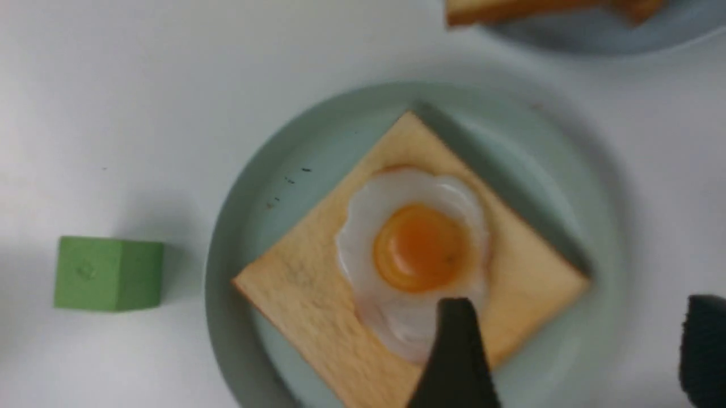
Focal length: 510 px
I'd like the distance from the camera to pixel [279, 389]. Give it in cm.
Around 25.1 cm.
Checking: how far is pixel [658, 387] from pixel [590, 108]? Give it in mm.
~130 mm
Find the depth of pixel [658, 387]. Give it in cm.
I'd say 23.3 cm.
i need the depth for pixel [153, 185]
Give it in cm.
Looks like 27.2 cm.
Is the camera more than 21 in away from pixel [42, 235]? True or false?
false
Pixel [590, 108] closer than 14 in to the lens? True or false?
true
